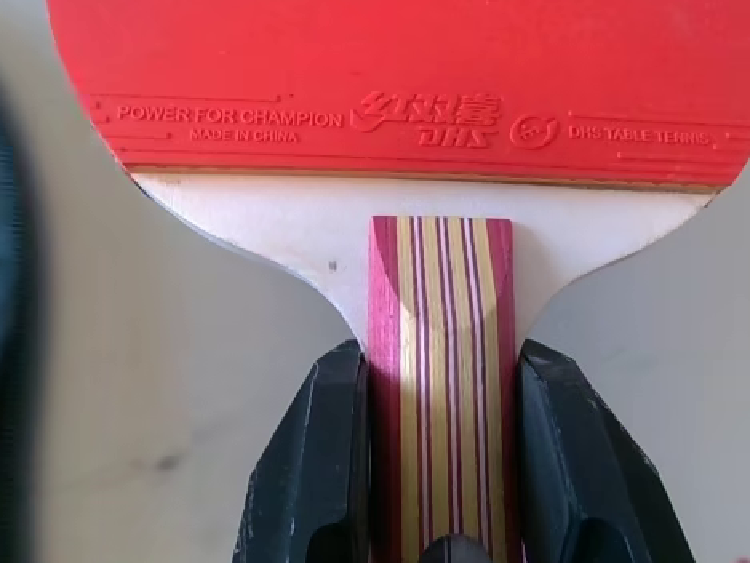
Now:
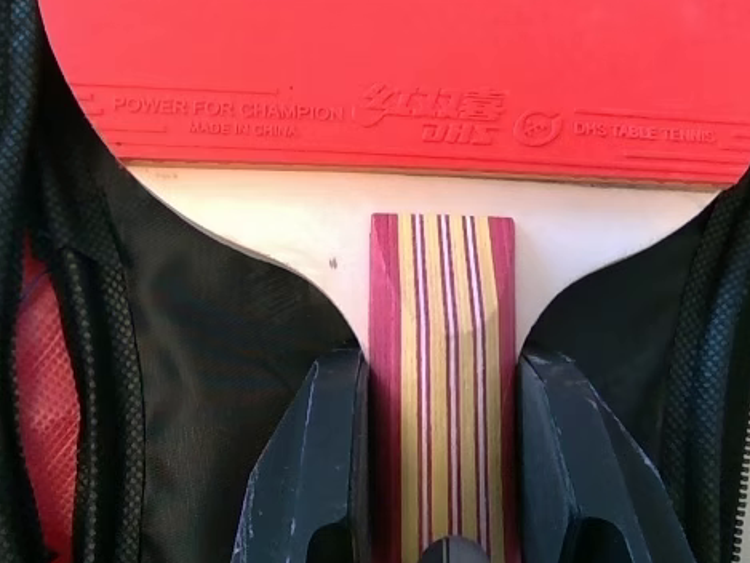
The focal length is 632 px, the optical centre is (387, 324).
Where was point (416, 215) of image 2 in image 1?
moved
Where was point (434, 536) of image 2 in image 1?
moved
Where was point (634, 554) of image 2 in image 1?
on the gripper
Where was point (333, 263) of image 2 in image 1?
moved
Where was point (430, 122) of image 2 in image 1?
moved
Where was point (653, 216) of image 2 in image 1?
moved
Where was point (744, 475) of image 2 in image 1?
out of view
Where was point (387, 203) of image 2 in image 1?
moved
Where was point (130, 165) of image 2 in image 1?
moved
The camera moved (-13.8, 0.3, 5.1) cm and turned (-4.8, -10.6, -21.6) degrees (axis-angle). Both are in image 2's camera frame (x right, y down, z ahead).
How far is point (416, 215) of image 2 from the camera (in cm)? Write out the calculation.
In image 1: it moved, so can't triangulate
Estimated depth ≈ 10.8 cm
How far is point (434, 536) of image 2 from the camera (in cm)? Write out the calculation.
In image 1: it moved, so can't triangulate
Estimated depth ≈ 9.9 cm
